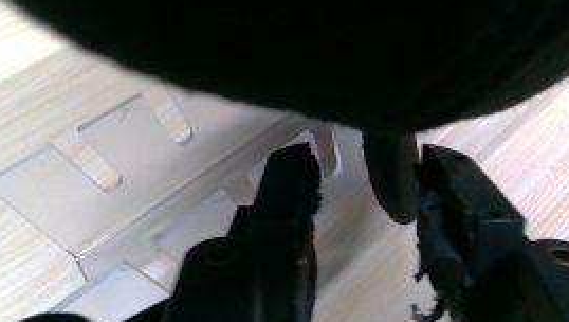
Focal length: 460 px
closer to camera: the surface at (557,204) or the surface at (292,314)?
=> Looks like the surface at (292,314).
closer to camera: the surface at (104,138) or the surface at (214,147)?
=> Looks like the surface at (104,138).
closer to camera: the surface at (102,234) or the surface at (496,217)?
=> Looks like the surface at (496,217).
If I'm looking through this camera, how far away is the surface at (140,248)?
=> Roughly 9.2 in.
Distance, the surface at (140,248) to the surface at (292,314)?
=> 6.8 in
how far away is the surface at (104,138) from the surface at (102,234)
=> Close to 2.4 in.
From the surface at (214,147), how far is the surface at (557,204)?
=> That's roughly 7.0 in.
